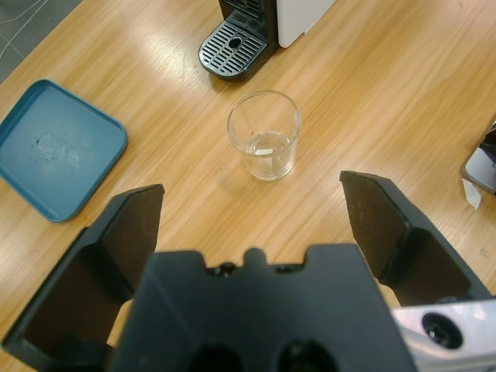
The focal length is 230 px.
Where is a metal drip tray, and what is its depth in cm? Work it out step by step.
Pixel: (228, 52)
Endpoints: (211, 72), (245, 31)
Apparent size = √((245 − 211)² + (72 − 31)²) = 53 px
True size ≈ 7.6 cm
Depth = focal length × true size / apparent size = 230 × 7.6 / 53 = 33.0 cm
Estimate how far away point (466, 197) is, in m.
0.256
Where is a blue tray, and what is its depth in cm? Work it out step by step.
Pixel: (60, 145)
Endpoints: (20, 194), (87, 103)
Apparent size = √((87 − 20)² + (194 − 103)²) = 113 px
True size ≈ 17.2 cm
Depth = focal length × true size / apparent size = 230 × 17.2 / 113 = 35.0 cm
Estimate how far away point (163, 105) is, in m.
0.346
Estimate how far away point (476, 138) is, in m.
0.270
